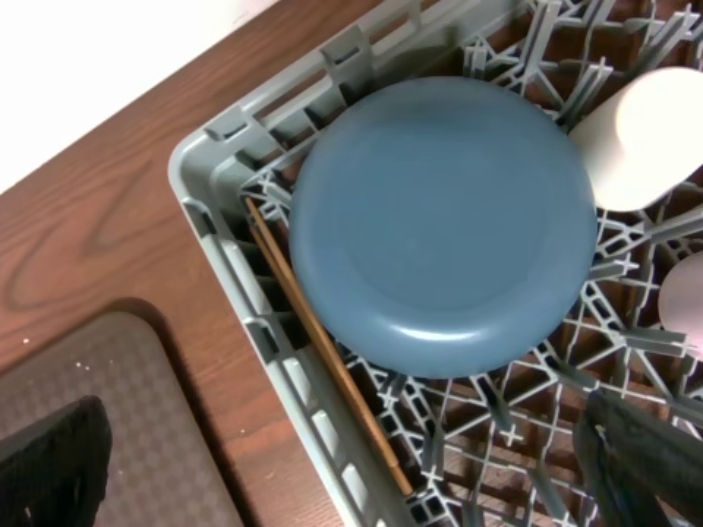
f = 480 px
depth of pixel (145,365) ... 0.418 m.
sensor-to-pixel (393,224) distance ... 0.279 m.
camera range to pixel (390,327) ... 0.280 m.
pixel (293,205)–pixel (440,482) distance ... 0.235 m.
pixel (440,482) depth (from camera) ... 0.362 m.
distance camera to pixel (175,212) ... 0.433 m.
